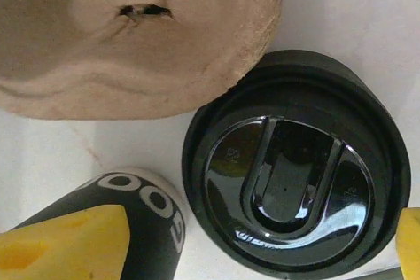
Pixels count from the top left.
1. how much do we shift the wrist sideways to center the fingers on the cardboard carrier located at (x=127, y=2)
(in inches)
Around 2 inches to the left.
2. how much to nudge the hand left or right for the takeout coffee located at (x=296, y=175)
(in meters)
For the takeout coffee located at (x=296, y=175): 0.01 meters to the right.
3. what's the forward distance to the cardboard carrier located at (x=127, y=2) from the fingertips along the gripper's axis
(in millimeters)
60 millimeters from the fingertips.
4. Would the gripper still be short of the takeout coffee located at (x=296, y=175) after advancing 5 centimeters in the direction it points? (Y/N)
N
